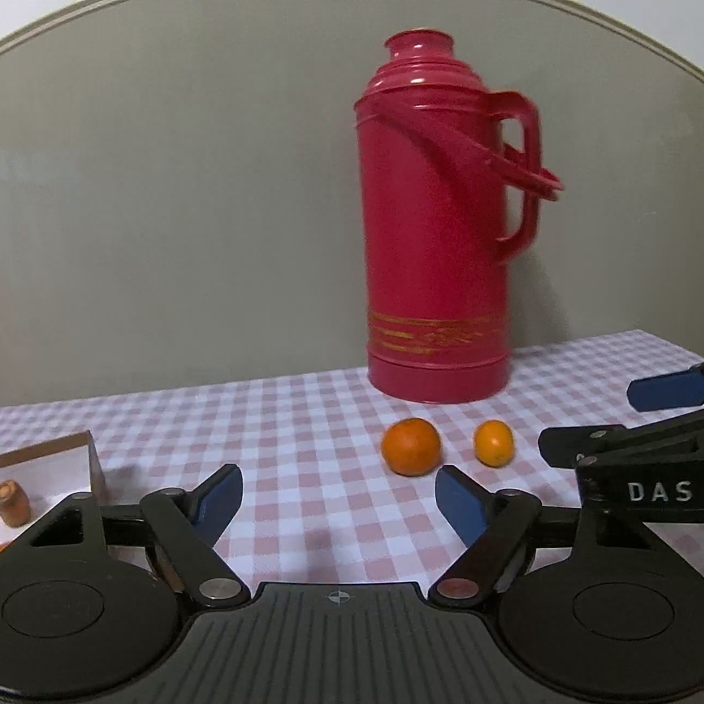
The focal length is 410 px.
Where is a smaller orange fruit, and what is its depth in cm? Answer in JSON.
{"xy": [494, 443], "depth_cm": 26.1}
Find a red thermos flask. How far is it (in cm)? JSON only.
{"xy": [435, 228], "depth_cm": 32.1}
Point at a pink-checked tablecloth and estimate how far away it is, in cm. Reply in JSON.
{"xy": [286, 434], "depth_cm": 34.0}
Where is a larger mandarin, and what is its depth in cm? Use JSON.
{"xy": [411, 447], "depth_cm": 26.0}
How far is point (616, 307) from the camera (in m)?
0.537
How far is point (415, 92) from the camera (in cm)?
28.2
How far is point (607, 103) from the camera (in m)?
0.426
